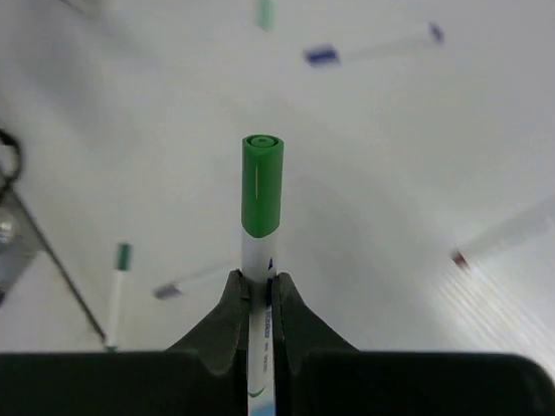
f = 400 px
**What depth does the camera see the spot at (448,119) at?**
14 in

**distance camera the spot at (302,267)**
15 in

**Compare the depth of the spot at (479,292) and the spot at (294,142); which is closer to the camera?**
the spot at (479,292)

